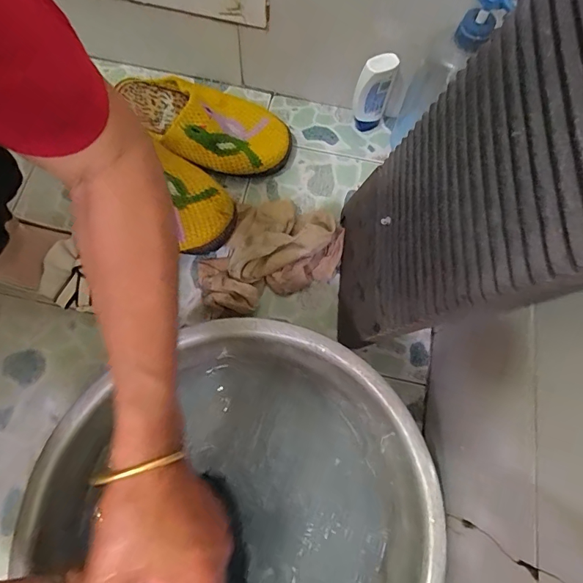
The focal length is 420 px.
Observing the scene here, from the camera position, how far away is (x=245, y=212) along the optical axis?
56.8 cm

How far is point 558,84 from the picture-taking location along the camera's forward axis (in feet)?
0.711

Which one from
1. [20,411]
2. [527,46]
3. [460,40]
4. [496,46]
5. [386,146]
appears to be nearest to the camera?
[527,46]

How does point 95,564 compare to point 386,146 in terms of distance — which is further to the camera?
point 386,146

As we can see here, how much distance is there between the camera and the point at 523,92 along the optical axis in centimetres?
24.3

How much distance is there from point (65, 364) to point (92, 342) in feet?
0.129

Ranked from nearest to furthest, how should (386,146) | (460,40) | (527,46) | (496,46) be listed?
(527,46), (496,46), (460,40), (386,146)

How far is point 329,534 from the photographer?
17.72 inches

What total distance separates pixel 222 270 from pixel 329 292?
0.144m

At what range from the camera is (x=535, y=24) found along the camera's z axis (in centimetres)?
23.8

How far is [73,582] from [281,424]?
0.209 m

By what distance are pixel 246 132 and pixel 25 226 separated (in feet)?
0.992

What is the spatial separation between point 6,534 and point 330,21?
0.742m

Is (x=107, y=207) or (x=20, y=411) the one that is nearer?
(x=107, y=207)

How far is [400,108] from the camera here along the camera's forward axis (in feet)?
1.975

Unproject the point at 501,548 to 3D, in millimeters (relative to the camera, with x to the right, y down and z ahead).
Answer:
(148, 179, 316)

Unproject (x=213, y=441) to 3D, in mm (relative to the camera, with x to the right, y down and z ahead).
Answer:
(-80, 154, 458)

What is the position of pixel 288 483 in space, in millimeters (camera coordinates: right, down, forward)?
(-3, 193, 453)

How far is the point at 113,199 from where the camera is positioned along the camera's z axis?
0.871ft

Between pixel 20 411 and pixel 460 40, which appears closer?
pixel 460 40

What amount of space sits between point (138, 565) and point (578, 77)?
0.357 m

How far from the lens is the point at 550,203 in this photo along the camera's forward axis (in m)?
0.216

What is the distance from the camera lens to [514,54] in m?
0.255
